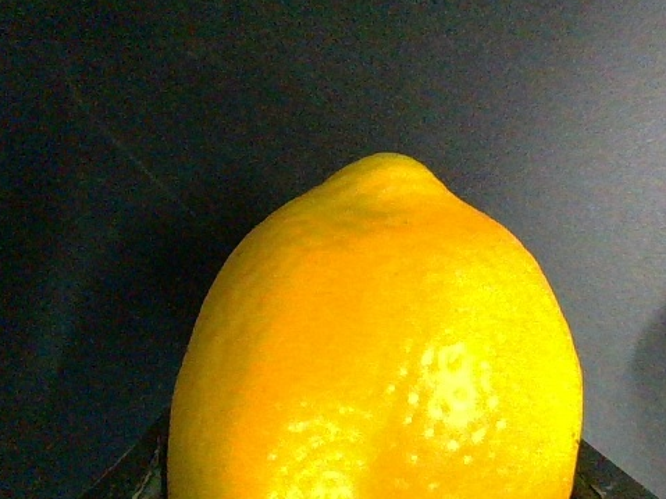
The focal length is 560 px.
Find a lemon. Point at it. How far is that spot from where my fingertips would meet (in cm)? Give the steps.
Where the fingertips would meet: pixel (355, 431), depth ≈ 10.0 cm
Lemon: pixel (374, 413), depth ≈ 6.4 cm
Forward = object depth - fingertip depth = 6.4 - 10.0 = -3.6 cm
Right of the fingertips ≈ -0.1 cm
Down from the fingertips ≈ -1.0 cm
Straight-line distance = √(forward² + right² + down²) = √((-3.6)² + (-0.1)² + (-1.0)²) = 3.7 cm
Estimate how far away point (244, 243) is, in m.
0.081
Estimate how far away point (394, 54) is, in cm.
12.8
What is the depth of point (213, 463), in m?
0.068
